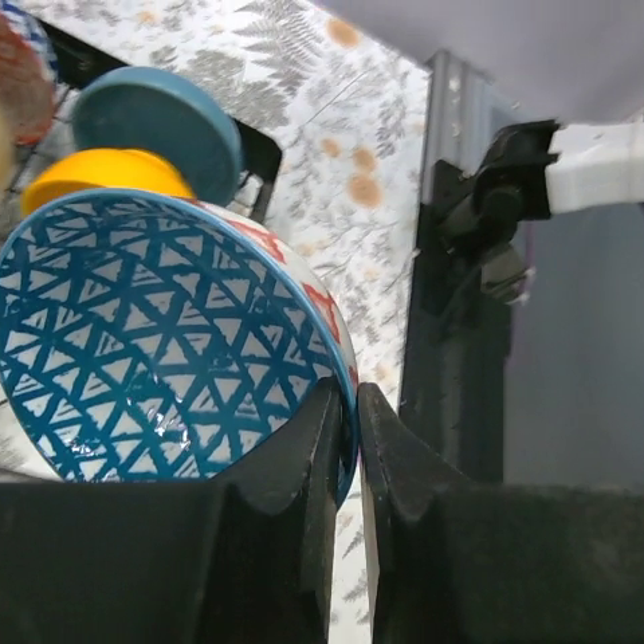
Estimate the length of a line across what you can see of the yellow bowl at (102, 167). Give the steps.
Real size ≈ 8.3 cm
Opposite edges: (28, 185), (176, 170)
Size in the image = √((176 - 28)² + (185 - 170)²) = 149 px
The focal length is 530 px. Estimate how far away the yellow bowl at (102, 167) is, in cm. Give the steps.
Distance from the camera = focal length × real size / size in the image = 530 × 8.3 / 149 = 29.5 cm
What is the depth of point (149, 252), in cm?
16.8
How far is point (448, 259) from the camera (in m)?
0.558
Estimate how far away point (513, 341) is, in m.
0.566
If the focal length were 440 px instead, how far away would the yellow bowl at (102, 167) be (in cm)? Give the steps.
Distance from the camera = focal length × real size / size in the image = 440 × 8.3 / 149 = 24.5 cm
